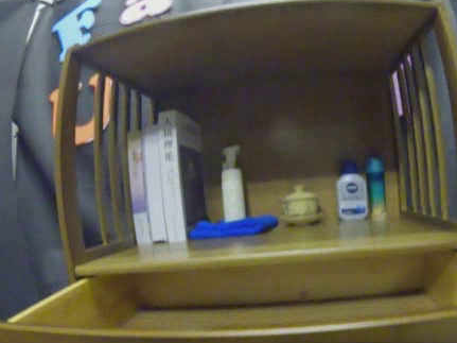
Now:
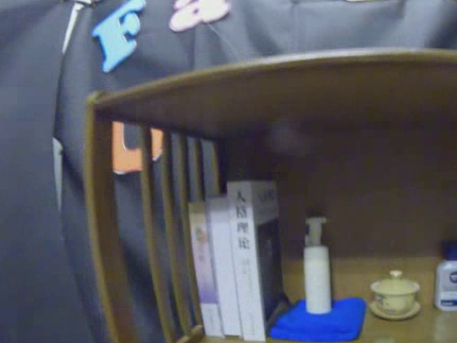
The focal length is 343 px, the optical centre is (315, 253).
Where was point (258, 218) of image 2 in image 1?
[181, 139]
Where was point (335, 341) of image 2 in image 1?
[246, 233]
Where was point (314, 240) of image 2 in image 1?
[230, 164]
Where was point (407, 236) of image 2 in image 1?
[310, 163]
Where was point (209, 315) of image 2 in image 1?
[140, 224]
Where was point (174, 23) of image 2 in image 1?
[124, 18]
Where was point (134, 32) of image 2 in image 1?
[88, 26]
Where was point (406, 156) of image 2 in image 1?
[304, 98]
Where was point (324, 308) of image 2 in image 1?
[239, 217]
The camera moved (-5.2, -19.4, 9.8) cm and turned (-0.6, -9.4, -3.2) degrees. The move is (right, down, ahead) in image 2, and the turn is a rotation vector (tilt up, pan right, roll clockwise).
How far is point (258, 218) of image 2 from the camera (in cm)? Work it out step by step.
Same point in image 1: (181, 139)
Lens distortion: too large to triangulate
Depth ≈ 47.7 cm
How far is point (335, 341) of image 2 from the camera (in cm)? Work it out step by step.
Same point in image 1: (246, 233)
Lens distortion: too large to triangulate
Depth ≈ 48.6 cm
